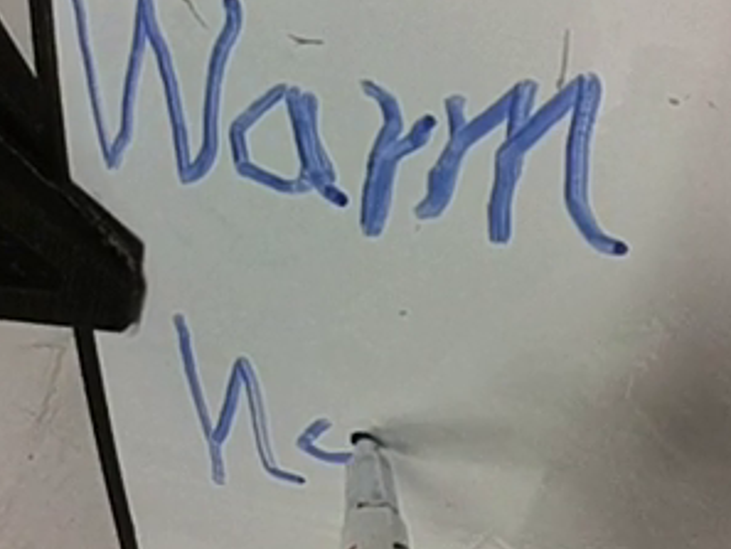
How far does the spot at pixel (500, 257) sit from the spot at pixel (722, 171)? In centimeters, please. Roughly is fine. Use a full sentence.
The distance from the spot at pixel (722, 171) to the spot at pixel (500, 257) is 4 centimeters.
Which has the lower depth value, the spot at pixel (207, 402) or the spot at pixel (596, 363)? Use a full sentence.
Comparing the spot at pixel (207, 402) with the spot at pixel (596, 363), the nearer to the camera is the spot at pixel (596, 363).
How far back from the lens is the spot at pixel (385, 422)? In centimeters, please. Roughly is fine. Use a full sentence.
From the viewpoint of this photo, the spot at pixel (385, 422) is 15 centimeters away.
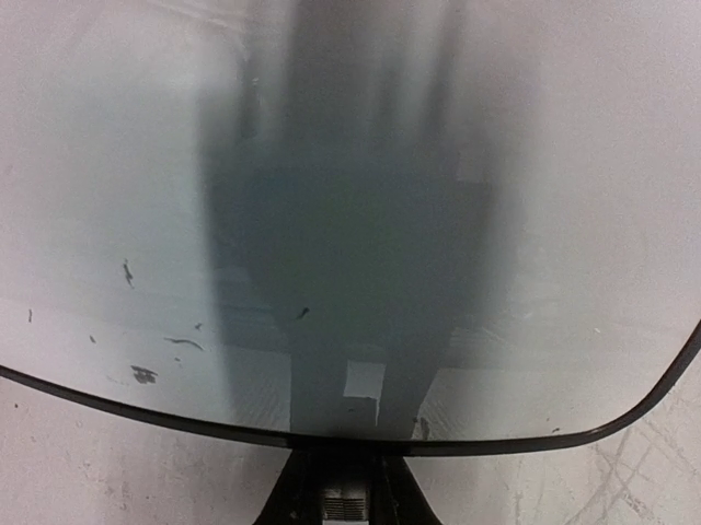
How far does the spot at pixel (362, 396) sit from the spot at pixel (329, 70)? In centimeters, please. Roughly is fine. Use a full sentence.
The distance from the spot at pixel (329, 70) to the spot at pixel (362, 396) is 6 centimeters.
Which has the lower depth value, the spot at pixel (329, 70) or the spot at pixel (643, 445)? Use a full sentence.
Comparing the spot at pixel (329, 70) with the spot at pixel (643, 445), the nearer to the camera is the spot at pixel (329, 70).
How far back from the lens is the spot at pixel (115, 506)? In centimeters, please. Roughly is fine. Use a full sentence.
From the viewpoint of this photo, the spot at pixel (115, 506) is 9 centimeters away.
